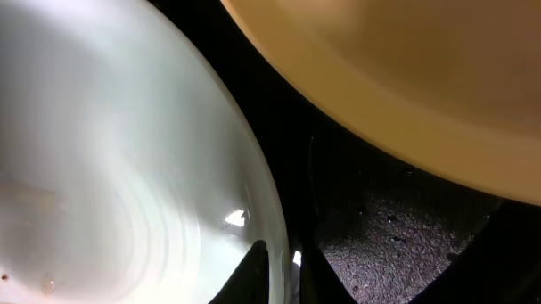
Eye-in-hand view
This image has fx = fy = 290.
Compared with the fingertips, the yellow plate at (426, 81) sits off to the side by 3.4 centimeters right.
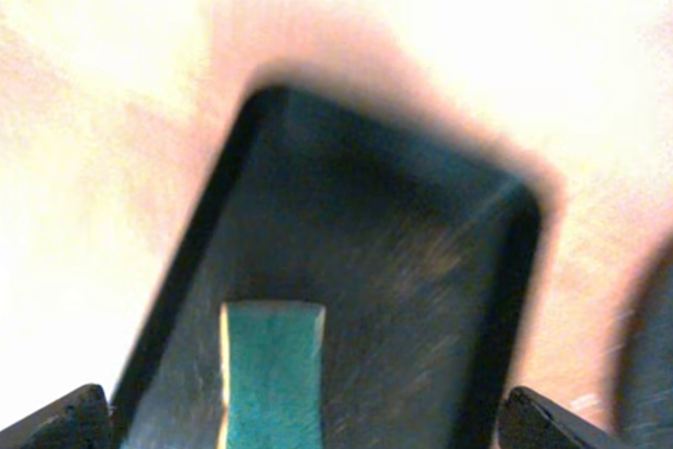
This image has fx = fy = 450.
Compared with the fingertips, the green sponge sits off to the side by 1.9 centimeters left.
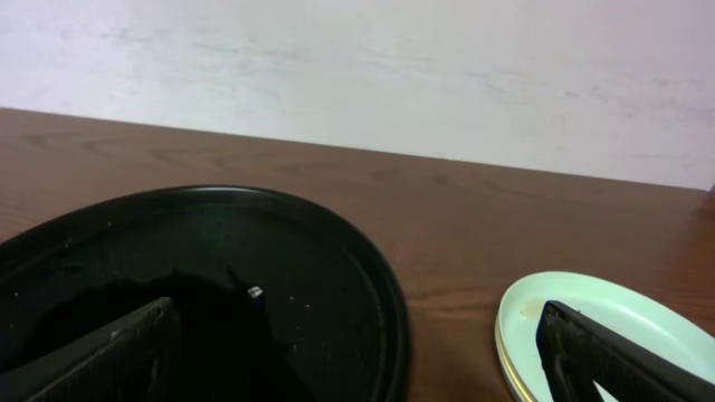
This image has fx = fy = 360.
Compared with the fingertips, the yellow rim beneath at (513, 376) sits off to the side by 11.6 centimeters right.
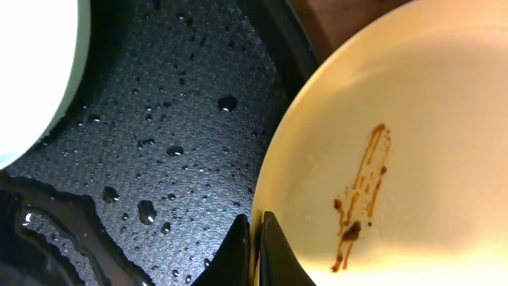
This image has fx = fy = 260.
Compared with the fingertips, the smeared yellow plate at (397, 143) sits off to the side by 6.5 centimeters right.
